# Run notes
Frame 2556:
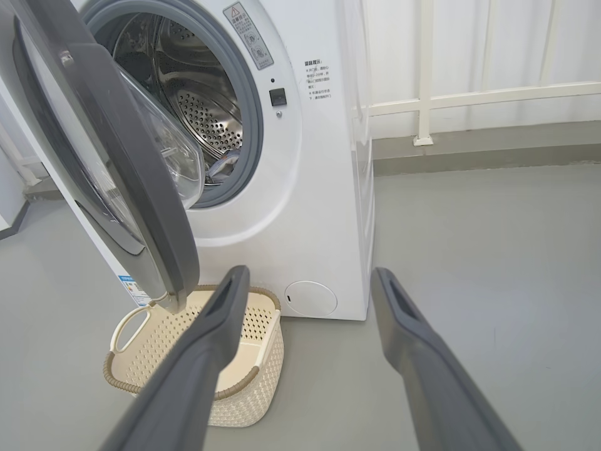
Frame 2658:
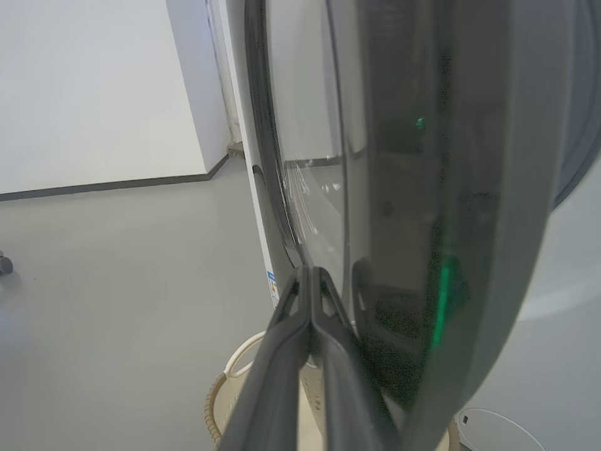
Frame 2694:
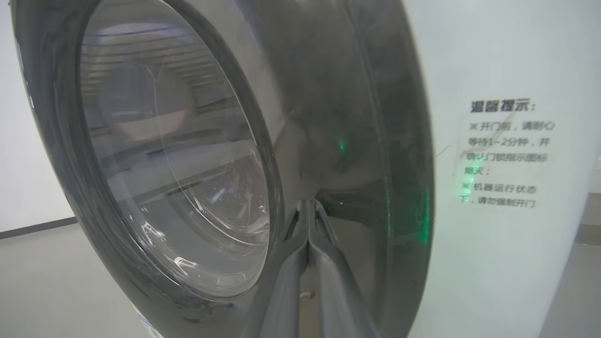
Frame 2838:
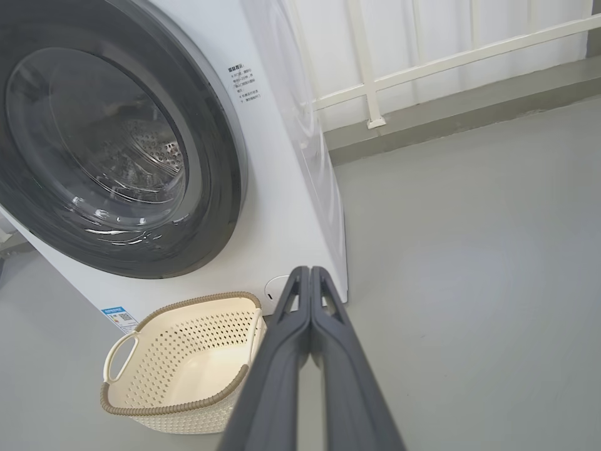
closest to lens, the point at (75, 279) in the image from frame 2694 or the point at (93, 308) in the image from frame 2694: the point at (93, 308) in the image from frame 2694
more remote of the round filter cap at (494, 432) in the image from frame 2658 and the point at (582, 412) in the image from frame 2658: the round filter cap at (494, 432) in the image from frame 2658
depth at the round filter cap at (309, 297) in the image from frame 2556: 0.604 m
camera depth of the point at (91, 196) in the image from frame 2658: 1.677 m
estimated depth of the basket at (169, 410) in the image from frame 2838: 0.417 m
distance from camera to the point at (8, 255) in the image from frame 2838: 1.602 m
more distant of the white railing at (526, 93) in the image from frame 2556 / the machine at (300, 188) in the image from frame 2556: the white railing
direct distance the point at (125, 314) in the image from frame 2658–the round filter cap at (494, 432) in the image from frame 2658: 0.788 m
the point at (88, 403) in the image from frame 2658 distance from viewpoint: 0.549 m
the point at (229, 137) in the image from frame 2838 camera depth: 0.397 m
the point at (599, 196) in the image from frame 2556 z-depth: 0.845 m
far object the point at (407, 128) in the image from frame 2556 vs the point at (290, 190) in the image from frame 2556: the point at (407, 128) in the image from frame 2556
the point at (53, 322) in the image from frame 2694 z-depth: 0.609 m
